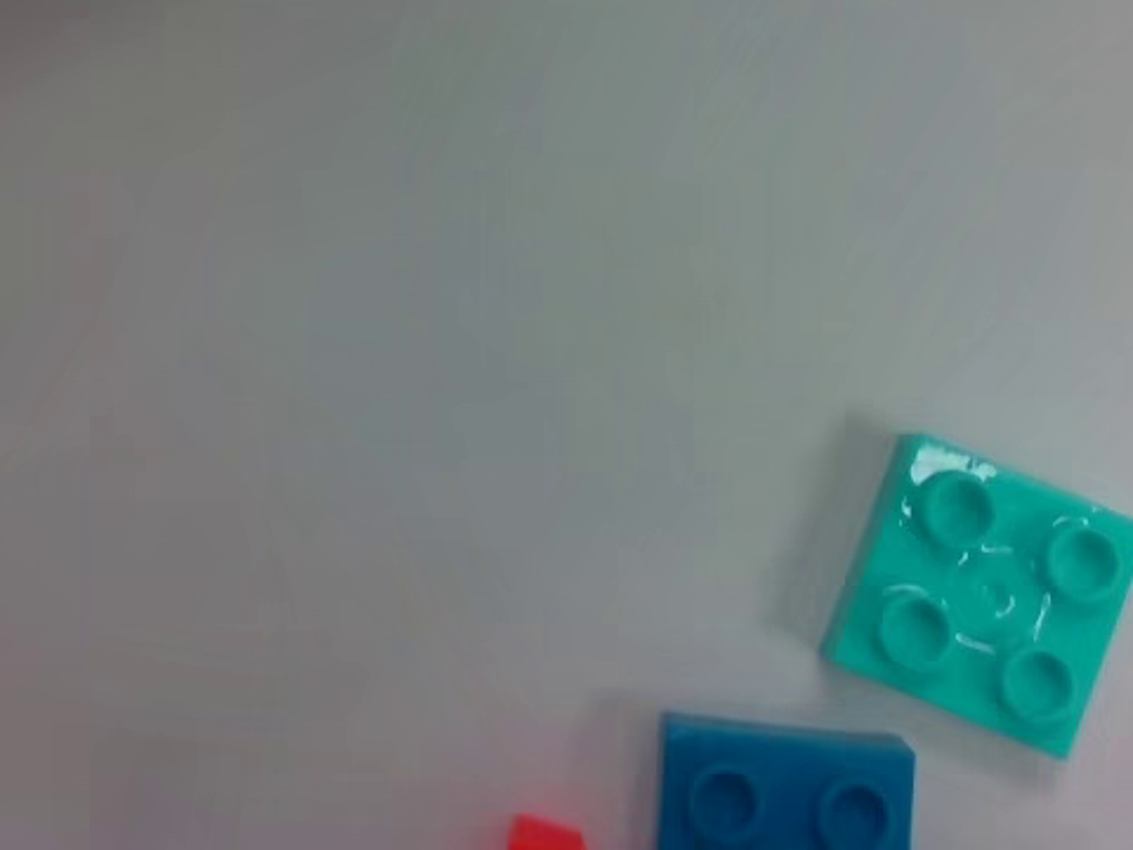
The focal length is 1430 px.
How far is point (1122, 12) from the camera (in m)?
0.196
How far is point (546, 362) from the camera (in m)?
0.194
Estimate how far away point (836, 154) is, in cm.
19.6
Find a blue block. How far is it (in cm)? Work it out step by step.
Location: (744, 785)
Edge pixels: (660, 781), (913, 795)
Span in the image = √((913 − 660)² + (795 − 781)²) = 253 px
Real span ≈ 3.1 cm
Depth = focal length × real span ÷ span in the image = 1430 × 3.1 ÷ 253 = 17.5 cm
